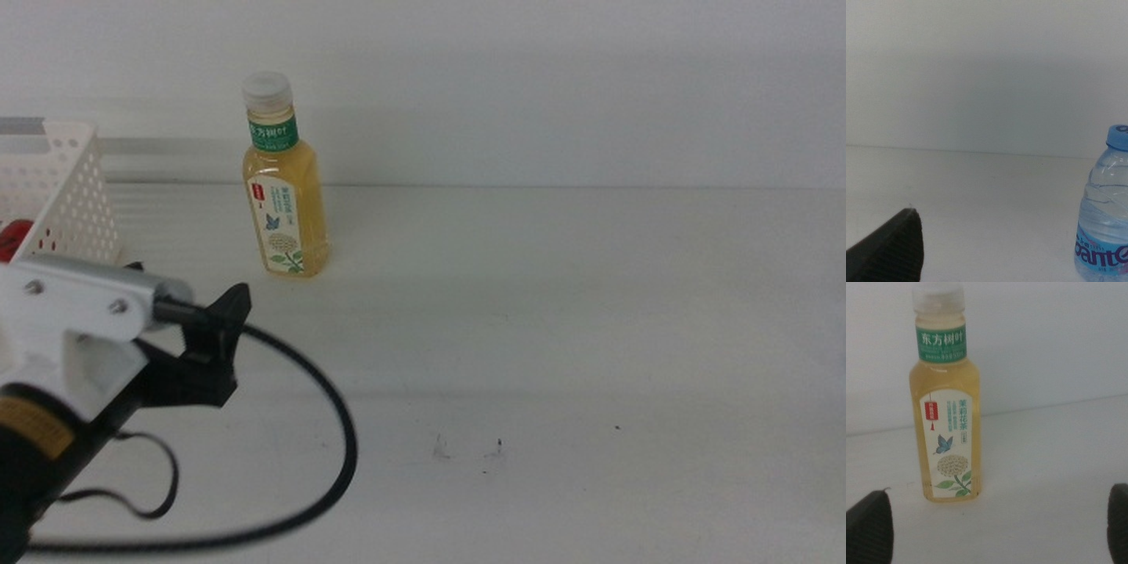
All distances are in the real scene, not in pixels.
### Could you work out the distance between the point at column 1126, row 72 and the point at column 1105, row 73?
Measured in 3D, the distance from the point at column 1126, row 72 to the point at column 1105, row 73 is 1.3 inches.

### Could you work out the distance between the point at column 1103, row 261 and the point at column 894, row 141?
Measured in 3D, the distance from the point at column 1103, row 261 to the point at column 894, row 141 is 17.9 inches.

### Could you work out the distance between the point at column 929, row 207 and the point at column 903, row 139?
Measured in 3D, the distance from the point at column 929, row 207 to the point at column 903, row 139 is 8.5 inches.

### Estimate depth: the point at column 1105, row 73.
From the look of it, the point at column 1105, row 73 is 22.7 inches from the camera.

### Along the viewing direction, how far away is the point at column 1054, row 100?
Relative to the camera, the point at column 1054, row 100 sits at a depth of 23.8 inches.

